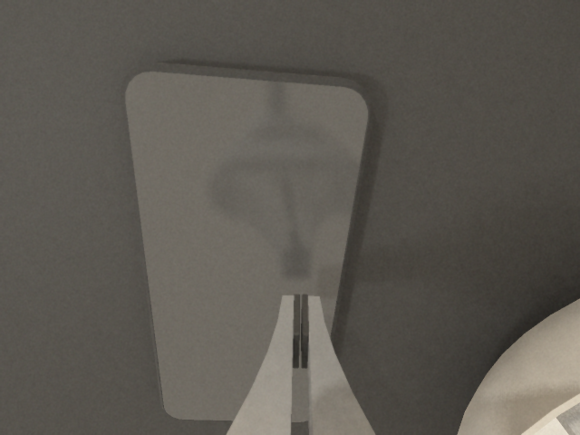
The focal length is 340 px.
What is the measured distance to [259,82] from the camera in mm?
92

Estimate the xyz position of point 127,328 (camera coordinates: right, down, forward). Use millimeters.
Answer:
(-66, 45, 139)

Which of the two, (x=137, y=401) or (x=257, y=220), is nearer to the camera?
(x=257, y=220)

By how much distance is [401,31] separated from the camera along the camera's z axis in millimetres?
95

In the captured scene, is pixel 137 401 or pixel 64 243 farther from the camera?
pixel 137 401

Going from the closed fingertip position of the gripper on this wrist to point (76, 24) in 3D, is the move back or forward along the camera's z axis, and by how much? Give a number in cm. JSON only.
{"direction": "back", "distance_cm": 1.8}

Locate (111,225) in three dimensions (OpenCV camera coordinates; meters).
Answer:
(-0.062, 0.003, 0.119)

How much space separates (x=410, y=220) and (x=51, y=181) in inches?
4.78

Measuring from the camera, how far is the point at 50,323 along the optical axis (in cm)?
13.7

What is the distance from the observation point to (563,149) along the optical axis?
111mm

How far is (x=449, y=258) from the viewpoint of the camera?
128mm

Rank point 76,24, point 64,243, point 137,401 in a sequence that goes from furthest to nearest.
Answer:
1. point 137,401
2. point 64,243
3. point 76,24

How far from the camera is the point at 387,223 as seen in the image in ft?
0.397

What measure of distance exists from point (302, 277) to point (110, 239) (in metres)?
0.069

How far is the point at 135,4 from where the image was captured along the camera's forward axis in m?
0.090

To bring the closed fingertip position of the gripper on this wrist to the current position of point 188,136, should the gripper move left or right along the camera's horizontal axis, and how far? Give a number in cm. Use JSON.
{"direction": "left", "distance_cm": 3.2}

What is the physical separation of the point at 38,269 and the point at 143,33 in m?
0.093

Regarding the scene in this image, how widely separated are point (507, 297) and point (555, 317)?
0.023m

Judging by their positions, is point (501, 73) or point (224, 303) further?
point (224, 303)

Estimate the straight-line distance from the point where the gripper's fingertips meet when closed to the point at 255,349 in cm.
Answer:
3.7

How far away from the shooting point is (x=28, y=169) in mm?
109

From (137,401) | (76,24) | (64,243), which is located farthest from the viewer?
(137,401)

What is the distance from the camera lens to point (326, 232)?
0.113 metres

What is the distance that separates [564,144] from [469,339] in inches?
3.35

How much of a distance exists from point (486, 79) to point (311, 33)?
53mm

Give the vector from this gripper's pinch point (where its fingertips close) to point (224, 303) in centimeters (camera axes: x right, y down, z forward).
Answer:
(-2.7, 0.1, 1.4)

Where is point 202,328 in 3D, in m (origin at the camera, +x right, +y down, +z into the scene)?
(-0.033, 0.042, 0.129)
